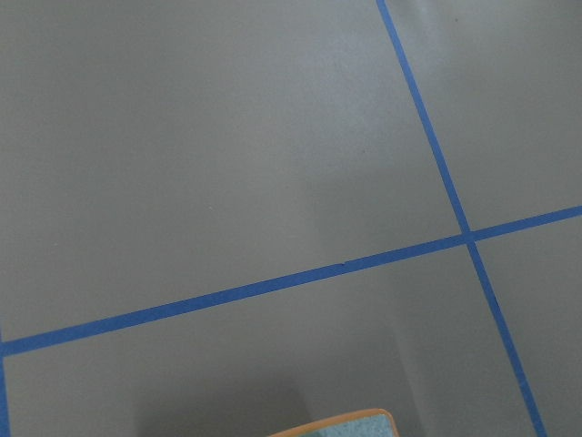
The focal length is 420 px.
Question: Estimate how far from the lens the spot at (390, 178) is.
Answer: Depth: 411 mm.

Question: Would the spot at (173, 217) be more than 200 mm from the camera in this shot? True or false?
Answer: true

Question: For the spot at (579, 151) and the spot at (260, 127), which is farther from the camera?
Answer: That's the spot at (579, 151).

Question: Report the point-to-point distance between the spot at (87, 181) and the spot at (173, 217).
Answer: 74 mm or so.

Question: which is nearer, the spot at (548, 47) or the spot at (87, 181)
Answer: Going with the spot at (87, 181).

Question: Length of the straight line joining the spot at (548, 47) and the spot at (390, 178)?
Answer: 299 mm or so.

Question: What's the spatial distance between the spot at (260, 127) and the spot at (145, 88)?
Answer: About 108 mm.

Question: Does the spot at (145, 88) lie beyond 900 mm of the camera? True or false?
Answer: false

